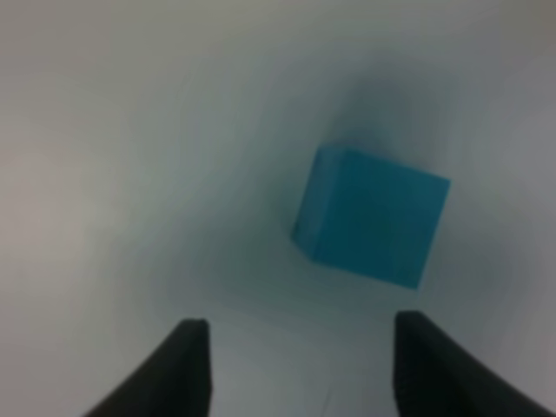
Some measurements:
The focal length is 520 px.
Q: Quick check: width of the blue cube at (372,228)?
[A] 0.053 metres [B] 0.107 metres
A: [A]
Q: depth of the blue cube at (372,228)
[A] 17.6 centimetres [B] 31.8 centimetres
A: [A]
